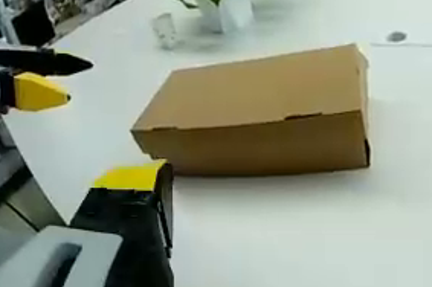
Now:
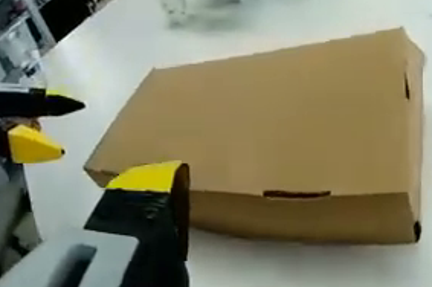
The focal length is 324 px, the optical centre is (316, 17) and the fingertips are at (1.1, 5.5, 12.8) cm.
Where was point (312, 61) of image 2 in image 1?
[289, 63]
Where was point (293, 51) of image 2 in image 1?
[275, 57]
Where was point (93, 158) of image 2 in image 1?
[139, 123]
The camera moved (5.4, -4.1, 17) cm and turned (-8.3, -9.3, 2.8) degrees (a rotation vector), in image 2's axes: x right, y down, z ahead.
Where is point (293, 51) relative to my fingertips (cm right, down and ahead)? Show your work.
Match in image 1: (275, 57)
Lens distortion: small
Corrected for the turn = (275, 57) rotated by (8.3, 9.3, -2.8) degrees = (329, 10)
Disparity in y = 10 - 51 = -41 px
Pixels from centre = 10 - 17 = -7 px
Depth = (focal length × move down - pixels from centre × move ahead) / disparity = (324 × (-4.1) - (-7) × 17) / (-41) = (-1328.4 - (-119)) / (-41) = -1209.4 / (-41) = 29.5 cm
Right of the camera = (x - centre x) × depth / focal length = (293 - 316) × 29.5 / 324 = -2.1 cm
Down from the camera = (y - centre y) × depth / focal length = (51 - 17) × 29.5 / 324 = 3.1 cm
From the fingertips = (right, down, depth) - fingertips = (-2.1, 3.1, 29.5) - (1.1, 5.5, 12.8) = (-3.2, -2.4, 16.7) cm
Is that point where the fingertips would close? no
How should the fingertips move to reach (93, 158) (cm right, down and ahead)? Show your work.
Match in image 1: (139, 123)
Lens distortion: too large to triangulate
Estimated depth ≈ 23.5 cm
Right of the camera ≈ -21.5 cm
Down from the camera ≈ 13.5 cm
From the fingertips = (right, down, depth) - fingertips = (-21.5, 13.5, 23.5) - (1.1, 5.5, 12.8) = (-22.6, 8.0, 10.7) cm
Is that point where the fingertips would close? no
